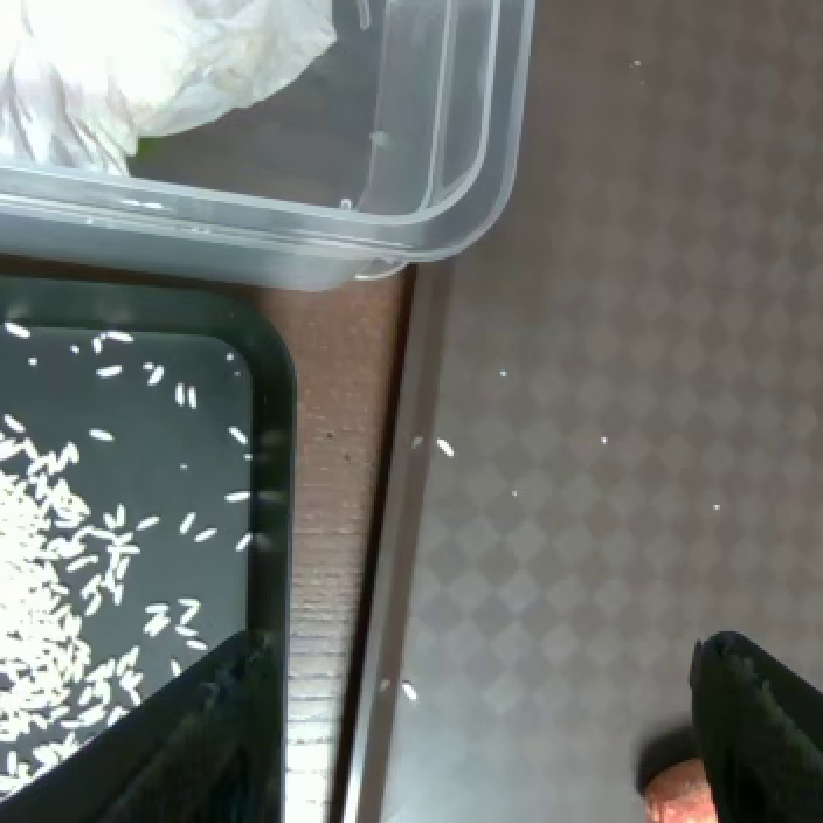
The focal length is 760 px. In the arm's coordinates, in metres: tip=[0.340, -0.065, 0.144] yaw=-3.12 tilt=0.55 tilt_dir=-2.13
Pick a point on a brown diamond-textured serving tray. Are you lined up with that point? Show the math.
Brown diamond-textured serving tray: pixel (754, 363)
Spot straight below the gripper: (325, 506)
Error right in the image ≈ 0.157 m
Error up in the image ≈ 0.049 m
Image right, in the arm's axes = (cos(yaw), sin(yaw)) = (cos(-3.12), sin(-3.12)) = (-1.000, -0.022)
Image up, in the arm's axes = (-sin(yaw), cos(yaw)) = (0.022, -1.000)
Move = error right × image right + error up × image up = 0.157 × (-1.000, -0.022) + 0.049 × (0.022, -1.000) = (-0.156, -0.052) m
Goal = tip + move = (0.340, -0.065) + (-0.156, -0.052) = (0.184, -0.117) m
Length of the move = √((-0.156)² + (-0.052)²) = 0.164 m
Lined up (within 0.02 m)? 0.164 ≥ 0.02, so no
